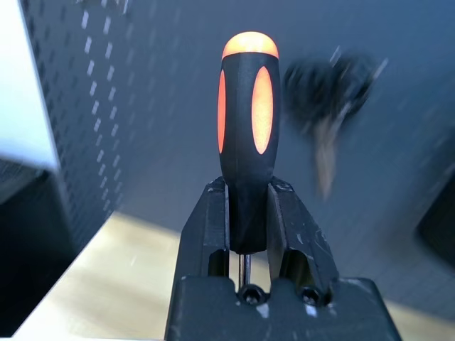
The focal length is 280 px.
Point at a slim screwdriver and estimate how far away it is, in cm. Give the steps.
Position in the image: (244, 136)
Edge pixels: (220, 159), (274, 159)
Span in pixels = 274 - 220 = 54 px
True span ≈ 2.2 cm
Depth = focal length * true span / span in pixels = 280 * 2.2 / 54 = 11.4 cm
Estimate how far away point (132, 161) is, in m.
0.37
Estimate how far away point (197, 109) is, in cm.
30.2
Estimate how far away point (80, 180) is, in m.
0.41
